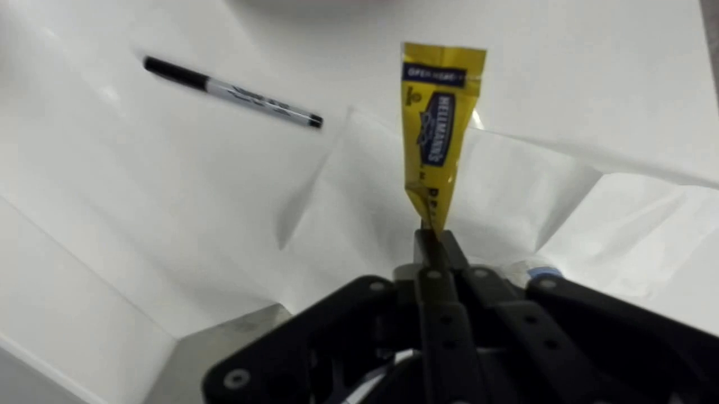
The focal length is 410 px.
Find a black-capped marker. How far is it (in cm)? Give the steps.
Pixel: (233, 92)
Edge pixels: (143, 62), (322, 125)
Span in the image = √((322 − 143)² + (125 − 62)²) = 190 px
True span ≈ 14.6 cm
Distance from the camera = focal length × true span ÷ span in the image = 410 × 14.6 ÷ 190 = 31.5 cm
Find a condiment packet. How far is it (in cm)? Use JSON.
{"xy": [441, 124], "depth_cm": 14.7}
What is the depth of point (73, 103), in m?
0.348
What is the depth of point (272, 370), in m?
0.088
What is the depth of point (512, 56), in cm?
27.7
